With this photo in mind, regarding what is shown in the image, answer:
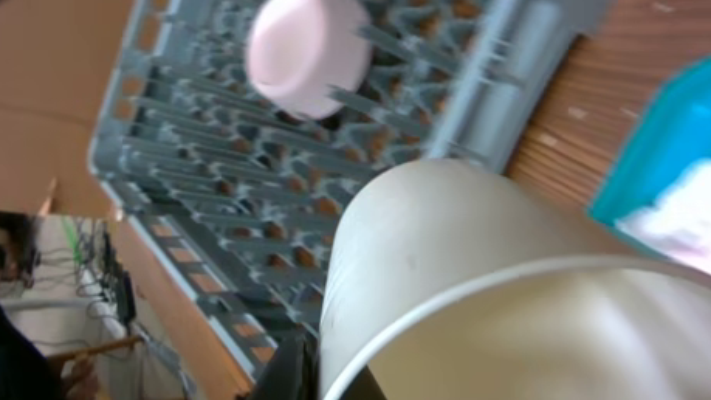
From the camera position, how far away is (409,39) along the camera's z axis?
1.409 feet

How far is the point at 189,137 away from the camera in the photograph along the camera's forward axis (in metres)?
0.614

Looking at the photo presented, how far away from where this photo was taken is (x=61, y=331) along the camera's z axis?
9.517 ft

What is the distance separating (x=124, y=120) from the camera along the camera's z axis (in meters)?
0.645

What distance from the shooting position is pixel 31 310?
2882 millimetres

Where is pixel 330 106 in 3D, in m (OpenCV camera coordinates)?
(-0.022, -0.079, 0.422)

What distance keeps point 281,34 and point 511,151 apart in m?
0.208

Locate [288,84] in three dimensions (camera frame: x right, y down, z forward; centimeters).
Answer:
(-5.5, -9.4, 40.4)

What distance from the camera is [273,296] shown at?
0.497 metres

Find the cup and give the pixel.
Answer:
[524,320]

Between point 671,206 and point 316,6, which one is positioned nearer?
point 671,206

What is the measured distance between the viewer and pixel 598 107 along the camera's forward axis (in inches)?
13.59

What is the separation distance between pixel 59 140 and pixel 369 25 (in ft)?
1.626

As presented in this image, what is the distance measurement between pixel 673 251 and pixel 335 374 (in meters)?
0.281

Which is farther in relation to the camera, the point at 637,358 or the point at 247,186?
the point at 247,186

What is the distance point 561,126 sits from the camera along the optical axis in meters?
0.360

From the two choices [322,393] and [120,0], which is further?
[120,0]

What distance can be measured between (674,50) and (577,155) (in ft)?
0.276
